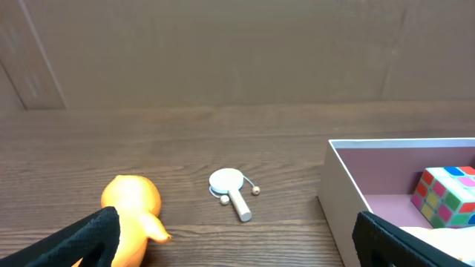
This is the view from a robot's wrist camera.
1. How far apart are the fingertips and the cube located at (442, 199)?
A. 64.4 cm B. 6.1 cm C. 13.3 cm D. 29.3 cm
D.
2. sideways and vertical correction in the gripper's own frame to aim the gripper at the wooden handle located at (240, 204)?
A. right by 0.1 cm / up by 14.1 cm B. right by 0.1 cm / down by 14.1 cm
B.
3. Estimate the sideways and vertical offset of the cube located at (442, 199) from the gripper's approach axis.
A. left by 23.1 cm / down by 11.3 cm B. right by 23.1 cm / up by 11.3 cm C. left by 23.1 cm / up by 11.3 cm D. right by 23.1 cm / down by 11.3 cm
D.
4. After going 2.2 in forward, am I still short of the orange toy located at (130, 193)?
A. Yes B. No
A.
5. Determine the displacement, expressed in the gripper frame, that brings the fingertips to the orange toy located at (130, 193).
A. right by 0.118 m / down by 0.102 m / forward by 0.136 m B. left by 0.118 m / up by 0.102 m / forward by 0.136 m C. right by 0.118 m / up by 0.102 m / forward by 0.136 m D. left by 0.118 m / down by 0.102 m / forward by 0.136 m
D.
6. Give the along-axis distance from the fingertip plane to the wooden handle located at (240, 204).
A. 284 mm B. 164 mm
B.
